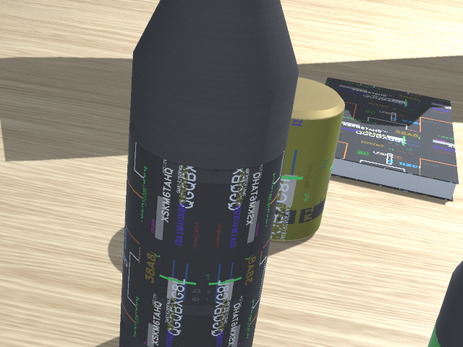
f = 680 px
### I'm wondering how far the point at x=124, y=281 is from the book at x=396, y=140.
About 38.7 centimetres, straight-line.

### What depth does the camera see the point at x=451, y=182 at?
About 60.2 centimetres.

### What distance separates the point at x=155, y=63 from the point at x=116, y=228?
Somewhere around 24.9 centimetres.

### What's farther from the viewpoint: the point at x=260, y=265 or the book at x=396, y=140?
It's the book at x=396, y=140.

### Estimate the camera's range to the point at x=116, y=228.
About 51.4 centimetres.

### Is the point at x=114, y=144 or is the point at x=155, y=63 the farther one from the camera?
I'd go with the point at x=114, y=144.

